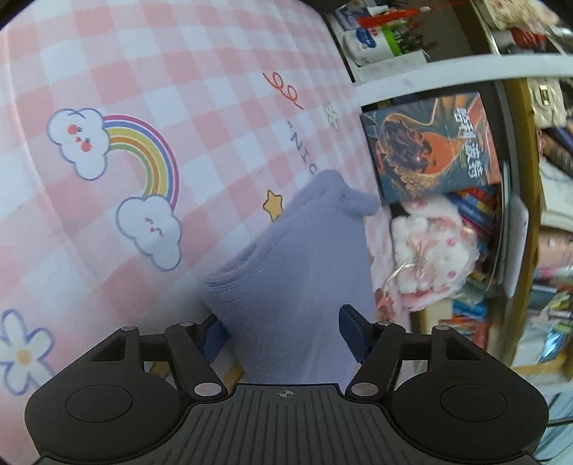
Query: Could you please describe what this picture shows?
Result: A dark two-fingered gripper is close to a crumpled grey-blue cloth on a pink checked covering with rainbow and cloud prints, with shelves of assorted items in the background.
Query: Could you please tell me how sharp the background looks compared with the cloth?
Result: The background is somewhat blurrier
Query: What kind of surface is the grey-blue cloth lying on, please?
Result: A pink and white checked covering
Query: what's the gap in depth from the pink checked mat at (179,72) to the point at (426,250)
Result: About 30.9 centimetres.
